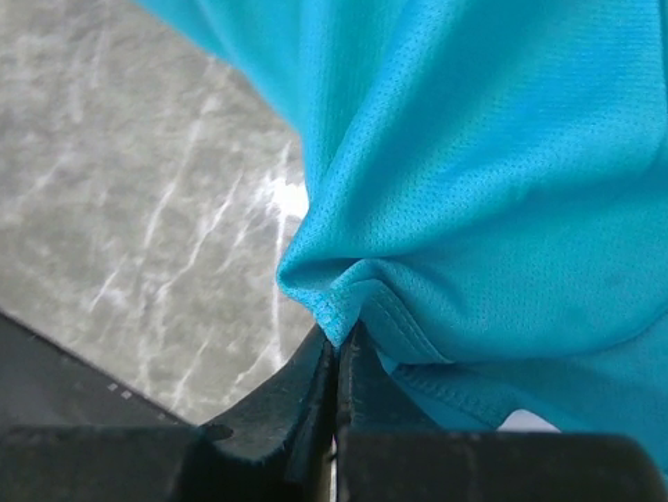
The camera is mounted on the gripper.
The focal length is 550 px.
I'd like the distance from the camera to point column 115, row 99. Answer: Somewhere near 26.3cm.
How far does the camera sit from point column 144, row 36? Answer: I'd say 24.7cm.
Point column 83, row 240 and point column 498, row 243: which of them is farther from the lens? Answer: Point column 83, row 240 is further away.
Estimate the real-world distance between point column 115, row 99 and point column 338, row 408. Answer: approx 22.3cm
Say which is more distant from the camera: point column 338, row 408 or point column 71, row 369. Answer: Point column 71, row 369, I'd say.
